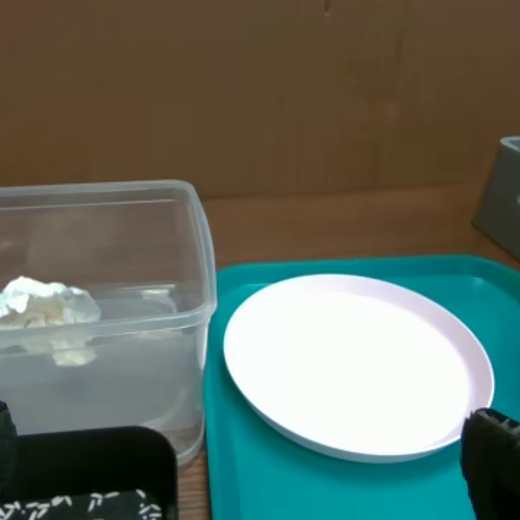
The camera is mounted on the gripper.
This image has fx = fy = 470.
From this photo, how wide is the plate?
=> 7.1 in
